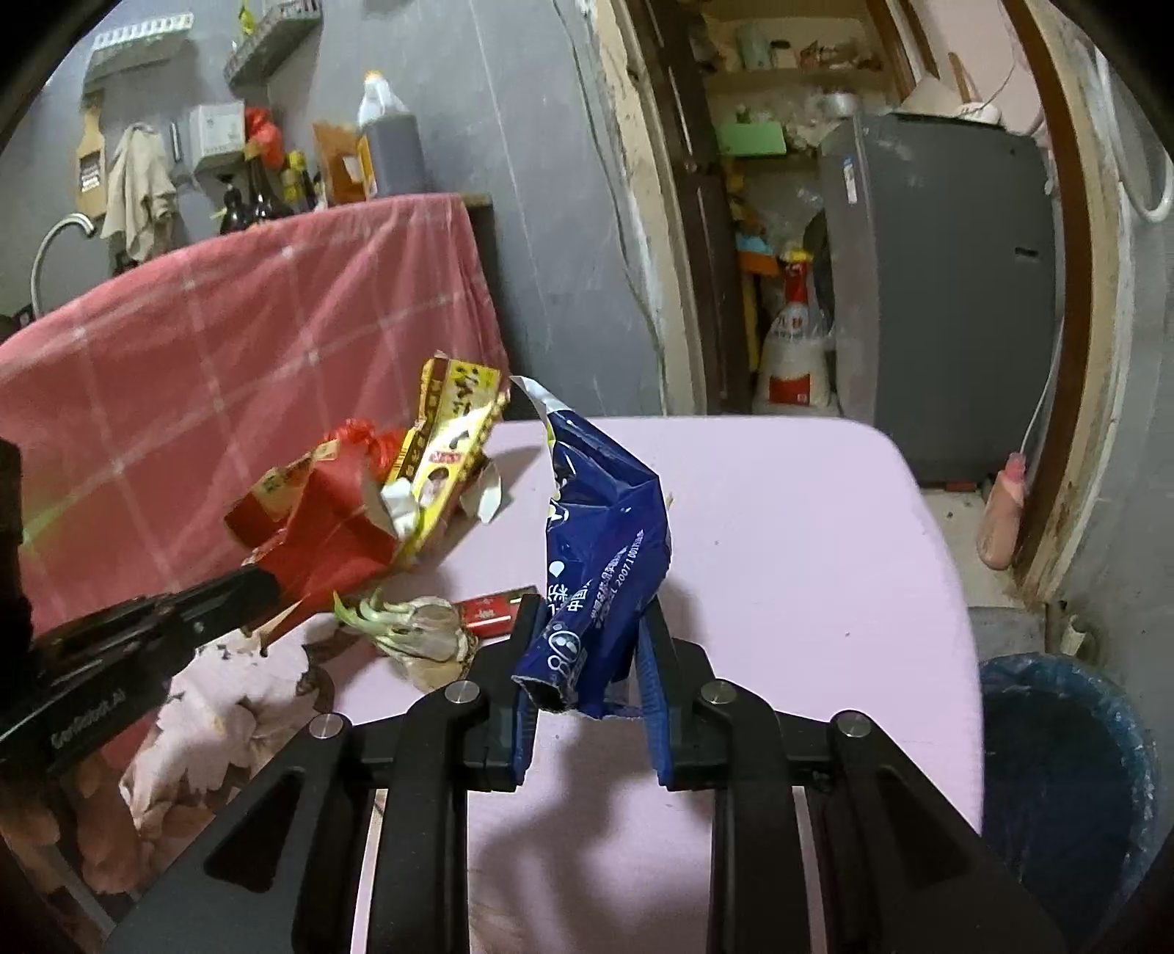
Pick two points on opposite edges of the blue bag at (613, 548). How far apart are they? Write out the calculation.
Real span ≈ 3.3 cm
Opposite edges: (545, 548), (671, 548)
Span in the image = 671 - 545 = 126 px
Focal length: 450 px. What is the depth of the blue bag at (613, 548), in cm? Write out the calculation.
Distance = focal length · real span / span in the image = 450 · 3.3 / 126 = 11.8 cm
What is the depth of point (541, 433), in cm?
37.2
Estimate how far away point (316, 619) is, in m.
0.213
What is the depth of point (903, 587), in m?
0.150
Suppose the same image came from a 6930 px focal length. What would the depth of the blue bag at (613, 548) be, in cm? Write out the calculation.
Distance = focal length · real span / span in the image = 6930 · 3.3 / 126 = 181.5 cm
